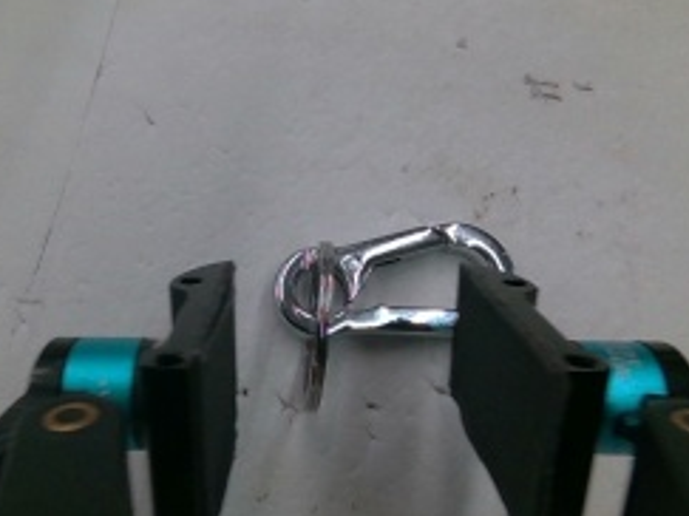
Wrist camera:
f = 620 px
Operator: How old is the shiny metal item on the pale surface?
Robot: Can't tell from the photo.
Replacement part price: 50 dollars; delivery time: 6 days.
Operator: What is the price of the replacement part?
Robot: 50 dollars
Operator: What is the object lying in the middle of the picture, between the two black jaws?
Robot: It is a silver carabiner, also called a snap hook.
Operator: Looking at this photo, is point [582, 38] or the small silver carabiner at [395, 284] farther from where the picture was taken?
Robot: The farther one is point [582, 38].
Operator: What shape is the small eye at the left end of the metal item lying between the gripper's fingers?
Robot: It is round, like a ring.
